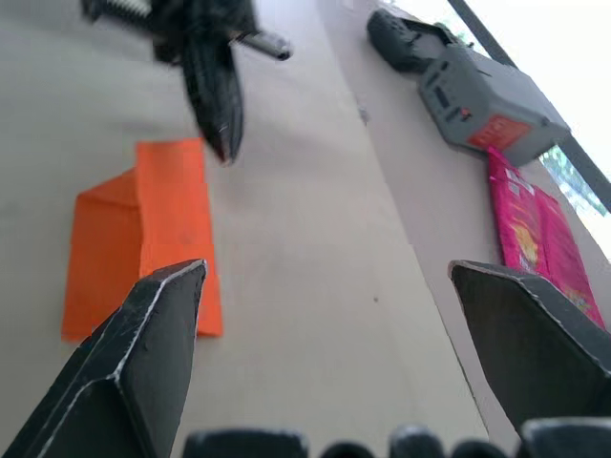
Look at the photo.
From the viewpoint of this photo, the spot at pixel (x=66, y=219) is 185 mm away.
In the depth comparison of the spot at pixel (x=296, y=383) and the spot at pixel (x=495, y=188), the closer one is the spot at pixel (x=296, y=383).
Of the spot at pixel (x=353, y=309) and the spot at pixel (x=200, y=50), the shallower in depth is the spot at pixel (x=200, y=50).
The distance between the lens and the spot at pixel (x=532, y=112) is 473 mm.
In this image, the depth of the spot at pixel (x=221, y=338) is roughly 191 mm.
